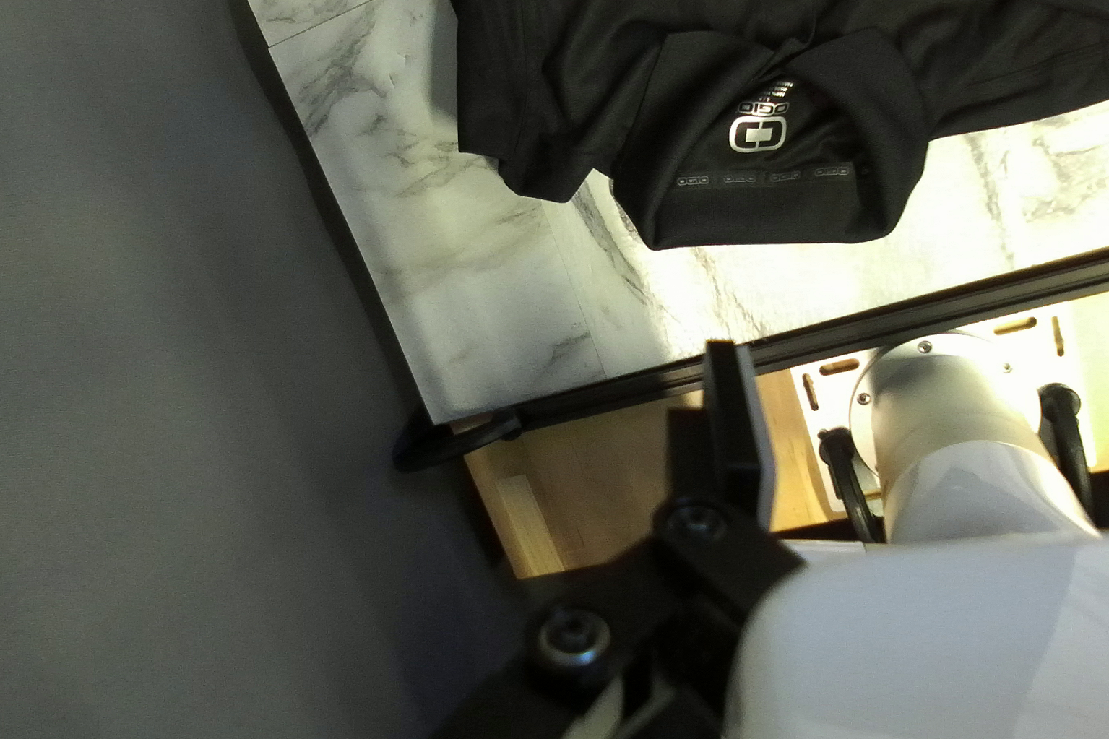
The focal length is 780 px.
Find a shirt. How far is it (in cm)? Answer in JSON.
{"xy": [753, 86], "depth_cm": 49.5}
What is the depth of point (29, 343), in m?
0.392
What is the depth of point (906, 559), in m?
0.076
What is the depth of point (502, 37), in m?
0.500
